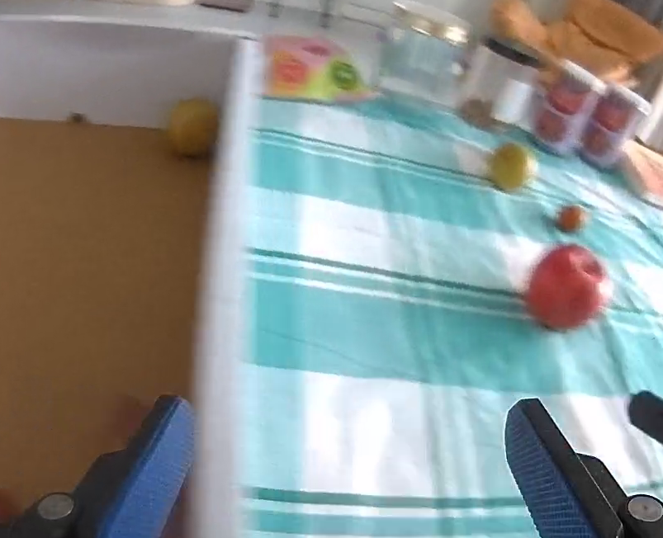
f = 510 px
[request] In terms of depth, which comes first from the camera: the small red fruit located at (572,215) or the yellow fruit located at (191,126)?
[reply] the yellow fruit
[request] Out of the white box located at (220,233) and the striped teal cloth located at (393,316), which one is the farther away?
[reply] the striped teal cloth
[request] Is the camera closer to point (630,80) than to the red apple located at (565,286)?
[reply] no
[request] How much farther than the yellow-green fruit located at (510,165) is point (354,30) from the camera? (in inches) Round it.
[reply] roughly 79in
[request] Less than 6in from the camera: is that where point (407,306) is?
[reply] no
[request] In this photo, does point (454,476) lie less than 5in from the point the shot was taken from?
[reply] no
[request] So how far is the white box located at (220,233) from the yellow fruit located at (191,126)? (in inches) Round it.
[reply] roughly 8in
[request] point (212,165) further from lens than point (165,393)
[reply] yes
